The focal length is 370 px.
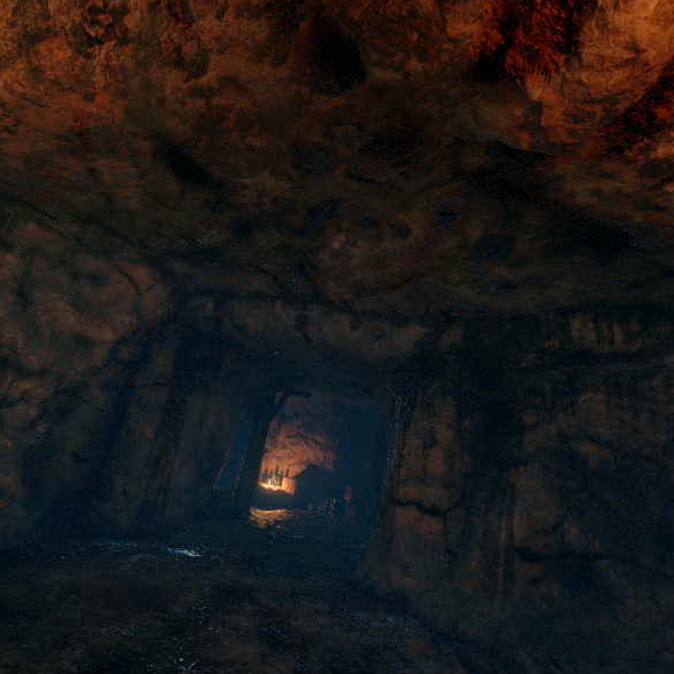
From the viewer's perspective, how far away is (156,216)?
4888mm

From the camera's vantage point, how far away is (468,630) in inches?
219

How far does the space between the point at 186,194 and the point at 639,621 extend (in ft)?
27.7

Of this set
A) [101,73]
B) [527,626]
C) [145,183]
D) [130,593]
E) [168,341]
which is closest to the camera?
[101,73]

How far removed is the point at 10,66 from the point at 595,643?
31.4ft

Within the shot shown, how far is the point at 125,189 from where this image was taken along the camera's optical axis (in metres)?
4.27

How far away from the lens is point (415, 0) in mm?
2103

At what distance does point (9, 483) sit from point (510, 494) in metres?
8.35

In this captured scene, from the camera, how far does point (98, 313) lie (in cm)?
718

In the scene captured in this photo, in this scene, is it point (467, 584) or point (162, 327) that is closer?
point (467, 584)

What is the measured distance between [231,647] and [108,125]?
18.0ft

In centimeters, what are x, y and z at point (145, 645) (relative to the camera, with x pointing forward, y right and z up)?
(382, -197, -316)

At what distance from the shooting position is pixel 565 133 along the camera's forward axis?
2677mm

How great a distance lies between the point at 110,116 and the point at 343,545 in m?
10.5

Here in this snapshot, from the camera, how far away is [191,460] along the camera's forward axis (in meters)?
9.71

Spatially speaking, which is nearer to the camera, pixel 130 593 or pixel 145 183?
pixel 145 183

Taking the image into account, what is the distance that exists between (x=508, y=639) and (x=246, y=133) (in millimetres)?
7368

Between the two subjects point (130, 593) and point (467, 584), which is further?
point (467, 584)

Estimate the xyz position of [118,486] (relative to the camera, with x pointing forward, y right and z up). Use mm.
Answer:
(7574, -4490, -3051)

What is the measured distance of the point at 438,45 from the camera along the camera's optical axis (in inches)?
92.1

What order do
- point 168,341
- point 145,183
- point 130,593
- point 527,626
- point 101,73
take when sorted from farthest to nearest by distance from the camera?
1. point 168,341
2. point 527,626
3. point 130,593
4. point 145,183
5. point 101,73

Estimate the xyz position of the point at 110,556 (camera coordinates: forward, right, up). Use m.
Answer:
(5.63, -3.45, -3.33)

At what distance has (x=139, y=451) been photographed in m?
7.83
